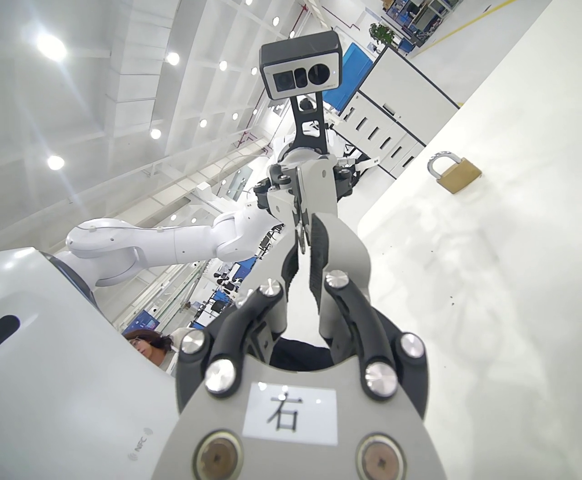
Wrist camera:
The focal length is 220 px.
> Is the point at 79,45 nearer the camera than the point at 156,189, or is it the reverse?
The point at 79,45
> Distance of the table at 454,295 from the lens?
21.5 centimetres
> What distance separates the point at 96,208 from the camera?
389.0 centimetres
> Which one is less deep in the scene, the point at 503,46 or the point at 393,262?
The point at 393,262
> Distance between the table at 454,295 and the point at 156,189 please
596.9 centimetres
> From the camera's point of view, is the point at 90,323 or the point at 508,202 farther away?
The point at 90,323
> How far is the point at 90,323 away from the point at 79,45?
386.5 centimetres
